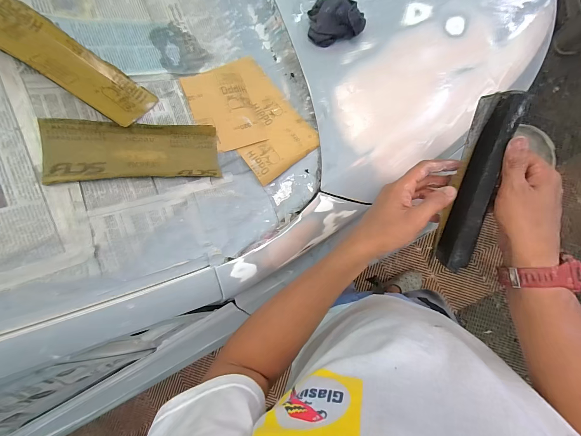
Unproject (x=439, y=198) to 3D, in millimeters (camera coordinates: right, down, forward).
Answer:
(185, -24, 337)

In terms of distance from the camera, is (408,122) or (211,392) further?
(408,122)

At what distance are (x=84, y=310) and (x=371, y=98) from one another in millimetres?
569

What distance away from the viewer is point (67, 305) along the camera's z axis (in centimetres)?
34.3

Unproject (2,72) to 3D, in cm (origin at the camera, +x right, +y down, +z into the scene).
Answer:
(-38.3, -19.4, 36.0)

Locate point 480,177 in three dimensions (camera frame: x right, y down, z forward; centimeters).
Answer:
(24.3, -5.2, 34.5)

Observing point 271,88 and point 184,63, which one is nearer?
point 184,63

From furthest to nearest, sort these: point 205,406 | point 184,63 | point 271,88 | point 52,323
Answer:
1. point 271,88
2. point 184,63
3. point 52,323
4. point 205,406

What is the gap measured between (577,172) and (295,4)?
169.7 cm

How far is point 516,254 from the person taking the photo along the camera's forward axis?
0.313 m

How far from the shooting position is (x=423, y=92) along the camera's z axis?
0.536m

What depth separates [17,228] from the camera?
0.330 m

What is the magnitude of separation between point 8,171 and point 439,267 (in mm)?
1571

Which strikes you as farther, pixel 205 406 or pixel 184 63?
pixel 184 63

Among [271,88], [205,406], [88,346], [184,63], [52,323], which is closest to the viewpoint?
[205,406]

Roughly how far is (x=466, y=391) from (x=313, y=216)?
0.304 meters

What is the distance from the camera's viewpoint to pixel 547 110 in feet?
4.560

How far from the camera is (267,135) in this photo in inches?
19.54

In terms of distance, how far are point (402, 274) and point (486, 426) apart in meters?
1.244

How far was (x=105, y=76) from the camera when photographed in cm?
40.3

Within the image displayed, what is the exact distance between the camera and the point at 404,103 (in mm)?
530

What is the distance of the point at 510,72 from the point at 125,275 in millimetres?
823

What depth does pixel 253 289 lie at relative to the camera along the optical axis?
1.772ft
